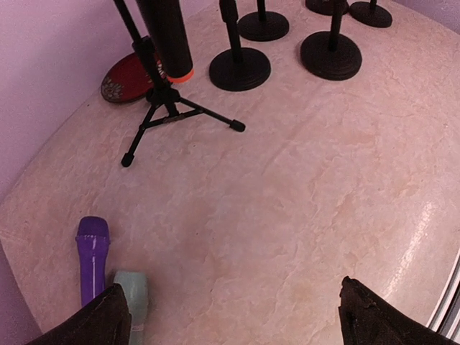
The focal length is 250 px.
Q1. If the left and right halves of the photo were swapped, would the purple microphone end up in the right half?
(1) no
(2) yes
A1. 2

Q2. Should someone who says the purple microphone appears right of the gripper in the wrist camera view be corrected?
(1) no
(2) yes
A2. 2

